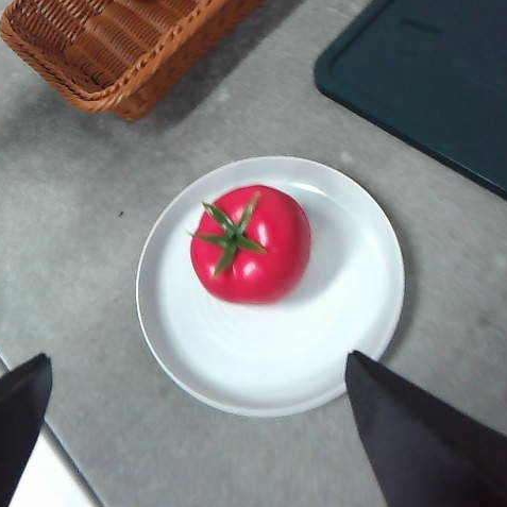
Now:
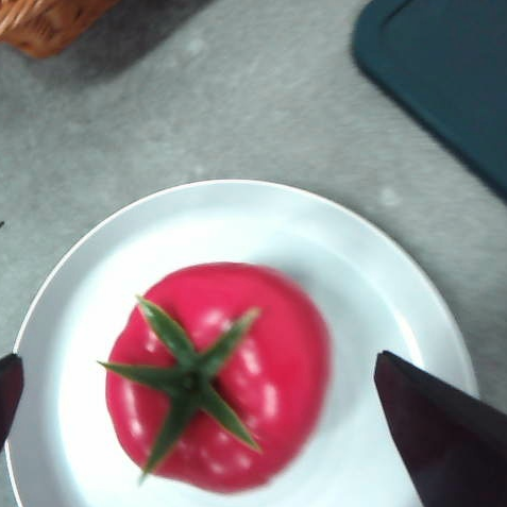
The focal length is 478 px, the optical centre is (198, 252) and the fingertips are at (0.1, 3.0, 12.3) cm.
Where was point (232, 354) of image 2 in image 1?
[250, 219]
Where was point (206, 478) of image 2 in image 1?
[246, 291]
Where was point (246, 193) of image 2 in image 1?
[260, 164]
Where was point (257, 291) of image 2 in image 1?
[262, 190]
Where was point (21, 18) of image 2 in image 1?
[129, 93]
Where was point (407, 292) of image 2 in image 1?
[358, 203]
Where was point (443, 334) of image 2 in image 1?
[380, 220]
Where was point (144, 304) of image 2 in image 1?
[208, 208]
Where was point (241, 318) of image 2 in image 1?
[254, 200]
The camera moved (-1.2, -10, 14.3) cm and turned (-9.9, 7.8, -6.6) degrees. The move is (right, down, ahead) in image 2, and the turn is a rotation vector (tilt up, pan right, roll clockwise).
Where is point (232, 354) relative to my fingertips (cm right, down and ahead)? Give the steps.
Same point in image 1: (250, 219)
Lens distortion: small
Without the rotation = (250, 219) rotated by (9.9, -7.8, 6.6) degrees = (194, 137)
Parallax in y = 137 - 354 = -217 px
Pixels from centre = 137 - 252 = -115 px
Depth = (focal length * move down - pixels from centre * move ahead) / parallax = (478 * (-10) - (-115) * 14.3) / (-217) = (-4780 - (-1644.5)) / (-217) = -3135.5 / (-217) = 14.4 cm
Right of the camera = (x - centre x) * depth / focal length = (232 - 198) * 14.4 / 478 = 1.0 cm
Down from the camera = (y - centre y) * depth / focal length = (354 - 252) * 14.4 / 478 = 3.1 cm
Offset = (right, down, depth) - fingertips = (1.0, 3.1, 14.4) - (0.1, 3.0, 12.3) = (0.9, 0.1, 2.1) cm
Would closing now pinch that exact spot? no
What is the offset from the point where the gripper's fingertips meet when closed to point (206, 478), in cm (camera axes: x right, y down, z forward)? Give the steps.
Same point in image 1: (246, 291)
Lens distortion: small
Without the rotation = (246, 291) rotated by (9.9, -7.8, 6.6) degrees = (181, 210)
Parallax in y = 210 - 478 = -268 px
Pixels from centre = 210 - 252 = -42 px
Depth = (focal length * move down - pixels from centre * move ahead) / parallax = (478 * (-10) - (-42) * 14.3) / (-268) = (-4780 - (-600.6)) / (-268) = -4179.4 / (-268) = 15.6 cm
Right of the camera = (x - centre x) * depth / focal length = (206 - 198) * 15.6 / 478 = 0.3 cm
Down from the camera = (y - centre y) * depth / focal length = (478 - 252) * 15.6 / 478 = 7.4 cm
Offset = (right, down, depth) - fingertips = (0.3, 7.4, 15.6) - (0.1, 3.0, 12.3) = (0.2, 4.4, 3.3) cm
Would closing now pinch that exact spot? no
